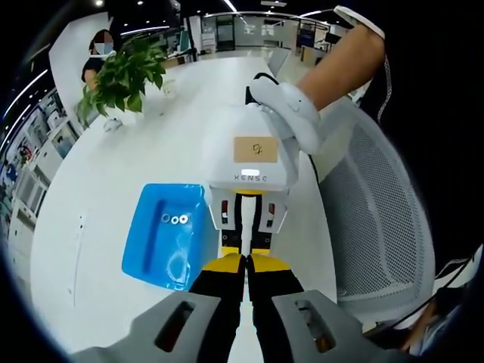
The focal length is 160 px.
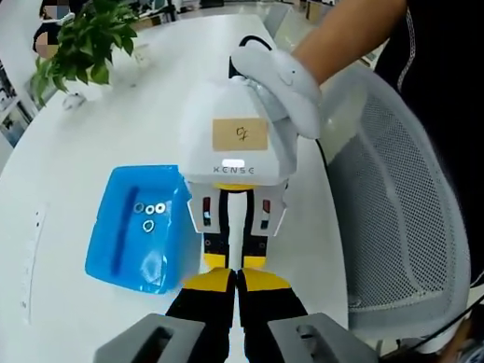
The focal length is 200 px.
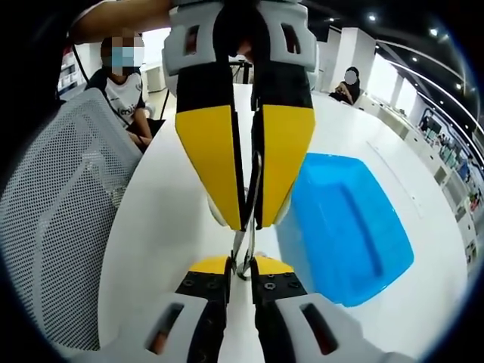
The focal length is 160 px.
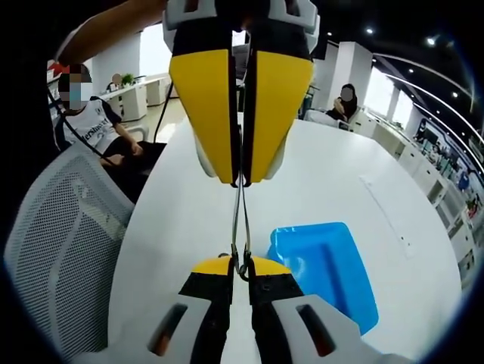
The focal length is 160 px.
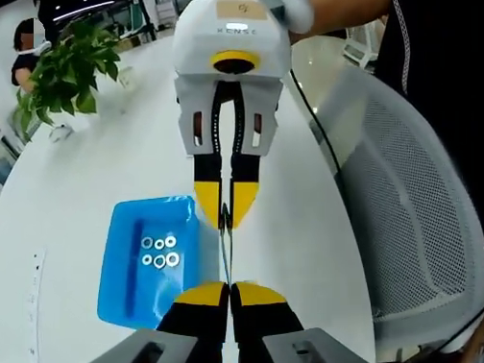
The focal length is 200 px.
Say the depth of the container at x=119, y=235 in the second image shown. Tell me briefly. Depth: 248mm.
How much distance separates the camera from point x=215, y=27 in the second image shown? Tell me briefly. Somewhere near 871mm.
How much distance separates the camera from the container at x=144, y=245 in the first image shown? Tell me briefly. 227mm, roughly.
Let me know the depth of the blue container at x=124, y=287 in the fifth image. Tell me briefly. 216mm.
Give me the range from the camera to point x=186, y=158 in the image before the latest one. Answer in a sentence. I'd estimate 367mm.
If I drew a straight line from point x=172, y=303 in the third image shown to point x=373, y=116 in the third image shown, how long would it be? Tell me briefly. Somewhere around 1254mm.
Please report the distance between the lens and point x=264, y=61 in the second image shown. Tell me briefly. Estimated at 83mm.
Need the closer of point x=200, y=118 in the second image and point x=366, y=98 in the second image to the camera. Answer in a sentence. Pretty sure it's point x=200, y=118 in the second image.
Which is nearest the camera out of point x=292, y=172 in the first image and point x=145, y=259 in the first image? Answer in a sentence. Pretty sure it's point x=292, y=172 in the first image.
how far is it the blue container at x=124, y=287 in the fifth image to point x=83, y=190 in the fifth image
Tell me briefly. Just about 252mm.
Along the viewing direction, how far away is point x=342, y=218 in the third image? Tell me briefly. 179mm, roughly.
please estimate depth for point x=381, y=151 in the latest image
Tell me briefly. Depth: 272mm.
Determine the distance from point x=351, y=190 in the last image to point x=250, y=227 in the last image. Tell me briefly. Close to 211mm.
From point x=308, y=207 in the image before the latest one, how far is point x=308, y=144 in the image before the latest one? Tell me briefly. 306mm
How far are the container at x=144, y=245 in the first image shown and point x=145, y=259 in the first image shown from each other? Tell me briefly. Estimated: 25mm.
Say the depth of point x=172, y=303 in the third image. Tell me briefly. Looks like 48mm.
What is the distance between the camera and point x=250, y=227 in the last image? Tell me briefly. Approximately 277mm.
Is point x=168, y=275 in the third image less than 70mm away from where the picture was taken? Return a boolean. false
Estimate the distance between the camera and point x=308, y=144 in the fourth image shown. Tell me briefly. Approximately 513mm.
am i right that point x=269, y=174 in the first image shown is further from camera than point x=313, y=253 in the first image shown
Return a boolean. false
